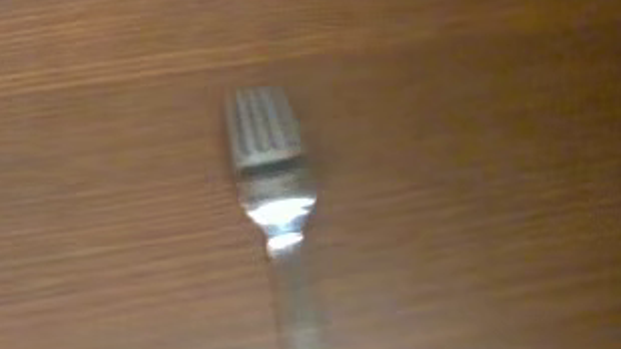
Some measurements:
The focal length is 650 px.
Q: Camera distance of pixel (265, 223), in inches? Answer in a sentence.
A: The depth at pixel (265, 223) is 11.5 inches.
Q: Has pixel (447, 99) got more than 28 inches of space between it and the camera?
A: No.
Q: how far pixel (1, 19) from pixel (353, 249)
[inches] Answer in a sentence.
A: The estimated distance from pixel (353, 249) to pixel (1, 19) is 7.6 inches.
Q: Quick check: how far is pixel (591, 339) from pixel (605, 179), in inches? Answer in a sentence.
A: From pixel (591, 339) to pixel (605, 179) it is 3.2 inches.
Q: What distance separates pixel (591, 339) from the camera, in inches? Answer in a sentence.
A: The depth of pixel (591, 339) is 13.1 inches.
